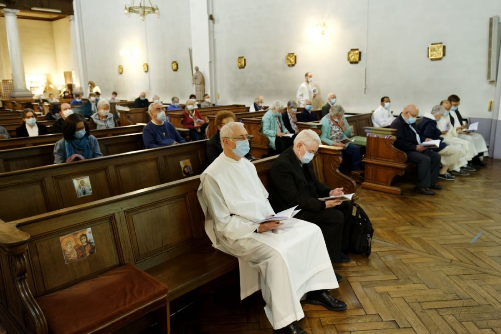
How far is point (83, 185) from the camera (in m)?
3.30
